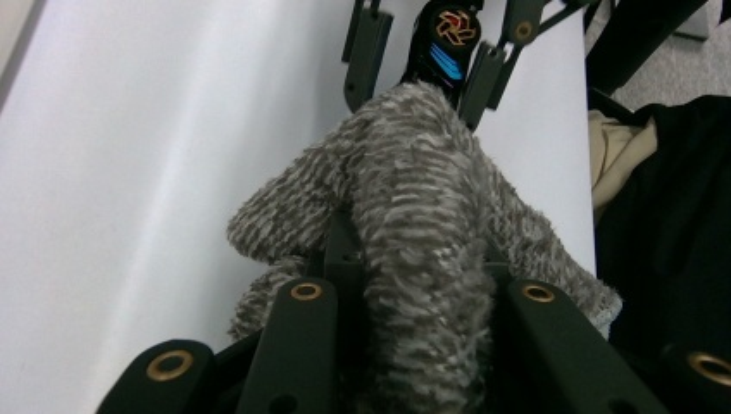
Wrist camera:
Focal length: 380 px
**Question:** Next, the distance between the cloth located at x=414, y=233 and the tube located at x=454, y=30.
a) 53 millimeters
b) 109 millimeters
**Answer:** b)

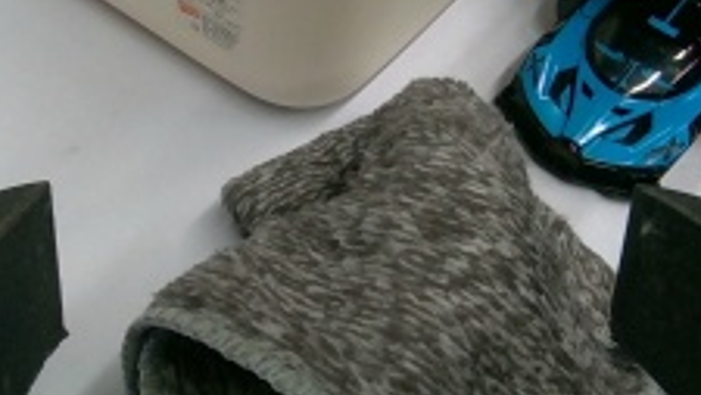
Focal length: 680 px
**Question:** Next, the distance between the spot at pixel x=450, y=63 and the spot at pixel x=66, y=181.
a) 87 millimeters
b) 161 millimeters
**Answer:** b)

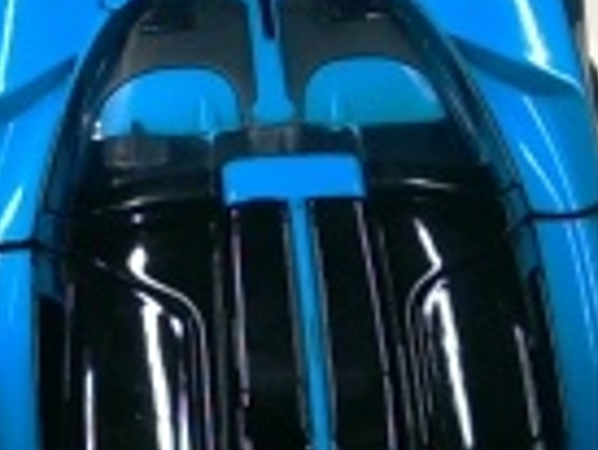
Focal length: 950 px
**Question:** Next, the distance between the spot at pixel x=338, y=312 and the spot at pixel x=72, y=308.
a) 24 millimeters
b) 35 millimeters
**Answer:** a)

